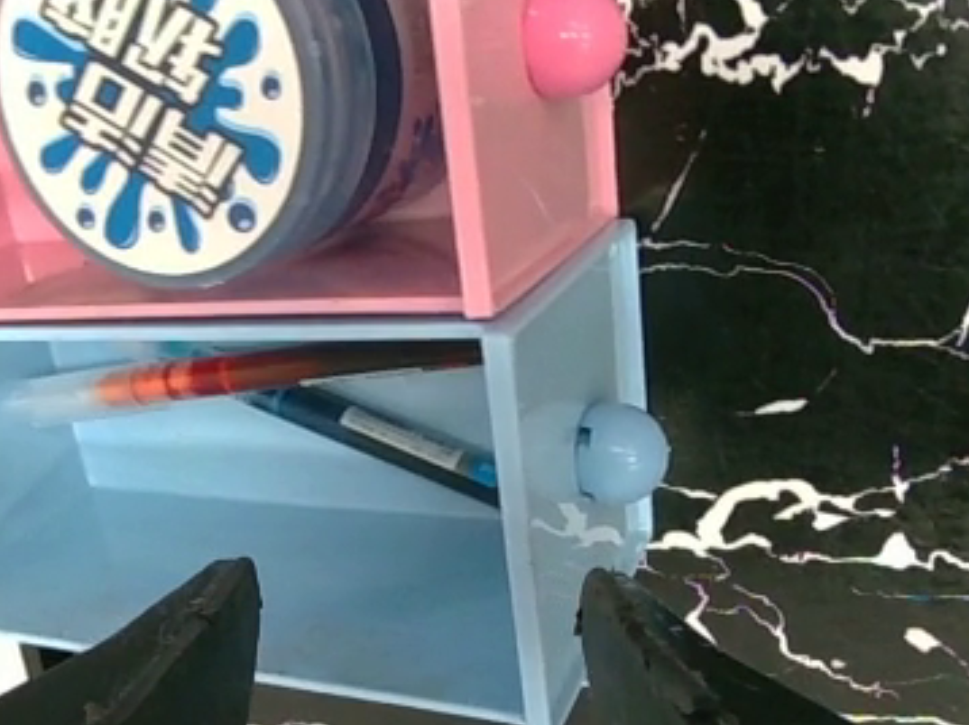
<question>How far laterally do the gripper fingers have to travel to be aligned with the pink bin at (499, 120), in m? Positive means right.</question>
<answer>0.01</answer>
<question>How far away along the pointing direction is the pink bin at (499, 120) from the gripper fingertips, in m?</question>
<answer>0.06</answer>
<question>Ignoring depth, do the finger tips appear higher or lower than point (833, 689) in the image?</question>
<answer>higher</answer>
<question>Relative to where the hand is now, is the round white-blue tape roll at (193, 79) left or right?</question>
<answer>left</answer>
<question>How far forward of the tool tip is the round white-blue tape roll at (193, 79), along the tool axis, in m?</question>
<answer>0.07</answer>
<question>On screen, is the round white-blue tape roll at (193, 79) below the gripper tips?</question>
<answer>no</answer>
